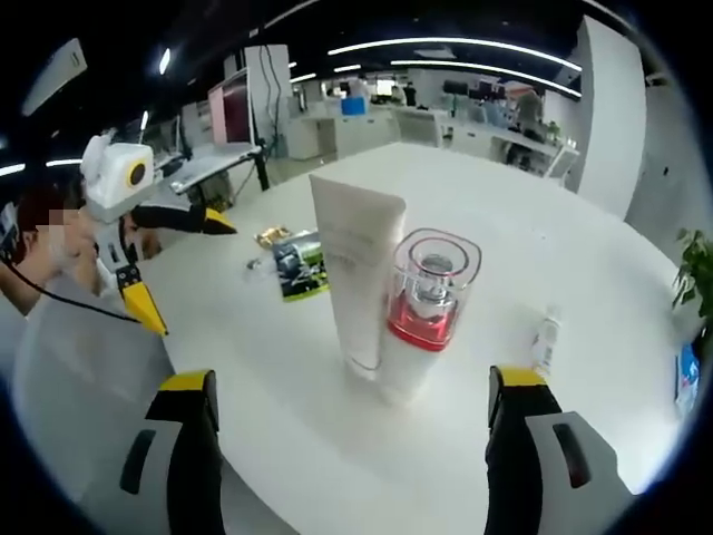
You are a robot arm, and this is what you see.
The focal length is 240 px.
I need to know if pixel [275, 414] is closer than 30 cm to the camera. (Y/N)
Y.
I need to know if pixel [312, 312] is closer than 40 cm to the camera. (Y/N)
Y.
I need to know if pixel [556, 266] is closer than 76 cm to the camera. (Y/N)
Y.
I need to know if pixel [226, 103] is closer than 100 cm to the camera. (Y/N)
Y.
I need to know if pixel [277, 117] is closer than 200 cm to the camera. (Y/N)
N.
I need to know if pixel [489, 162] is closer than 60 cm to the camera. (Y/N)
N.
